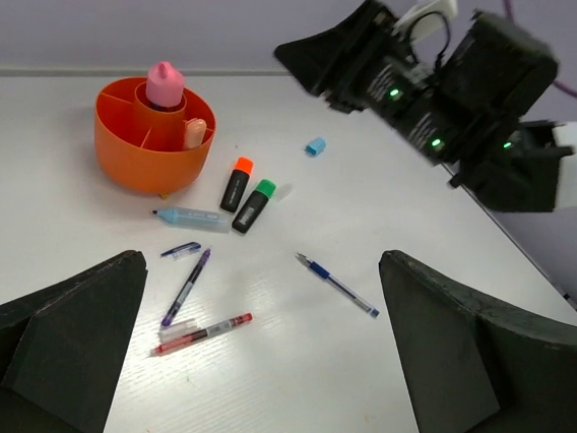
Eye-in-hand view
distance to the orange marker at 238,183 minus distance to the desk at 51,239: 15 cm
sensor-to-pink bottle at 164,84 distance: 45 cm
the red pen at 203,334 distance from lens: 43 cm
